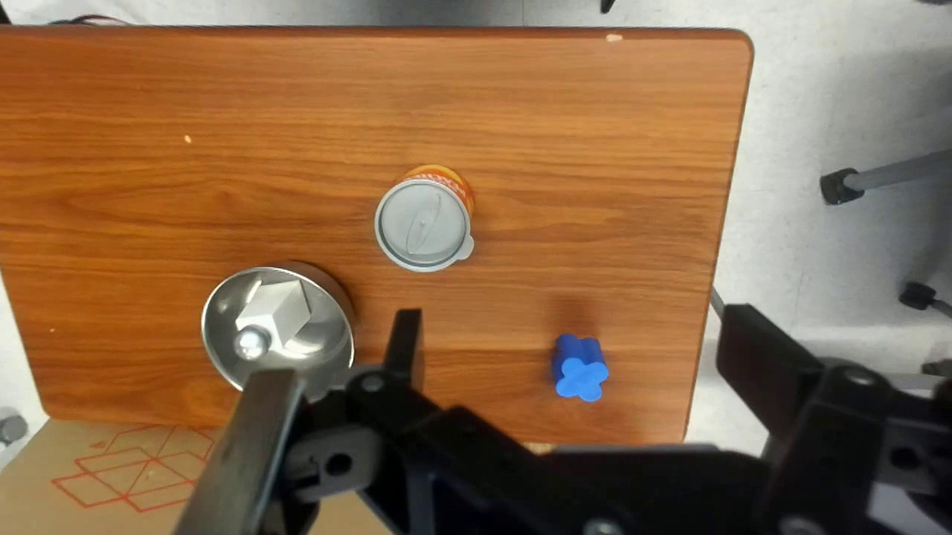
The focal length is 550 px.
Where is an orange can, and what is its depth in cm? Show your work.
Position in the image: (423, 226)
Edge pixels: (374, 220), (470, 217)
Apparent span = √((470 − 374)² + (220 − 217)²) = 96 px
True span ≈ 6.6 cm
Distance from the camera = focal length × true span / apparent span = 550 × 6.6 / 96 = 37.8 cm
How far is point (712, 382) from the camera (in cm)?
130.5
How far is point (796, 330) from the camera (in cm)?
125.3
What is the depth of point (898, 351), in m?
1.249
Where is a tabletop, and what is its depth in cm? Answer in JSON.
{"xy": [565, 111], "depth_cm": 39.1}
